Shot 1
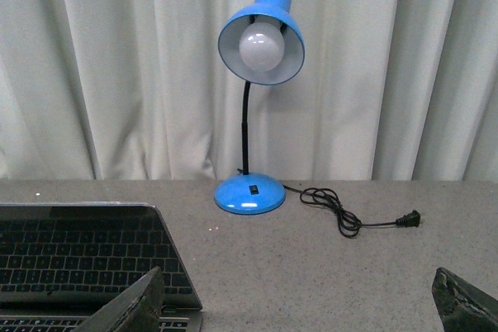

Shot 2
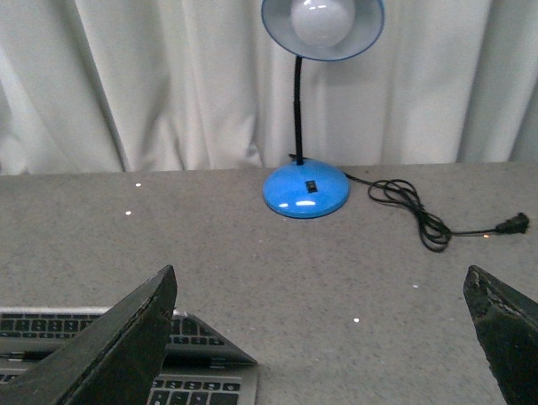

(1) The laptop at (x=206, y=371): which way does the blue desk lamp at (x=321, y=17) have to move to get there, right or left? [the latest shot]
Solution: left
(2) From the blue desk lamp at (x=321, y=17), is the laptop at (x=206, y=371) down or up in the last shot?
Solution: down
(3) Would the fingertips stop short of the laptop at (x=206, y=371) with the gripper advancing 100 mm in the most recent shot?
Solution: yes
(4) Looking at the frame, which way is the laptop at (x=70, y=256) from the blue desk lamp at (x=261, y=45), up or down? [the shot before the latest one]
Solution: down
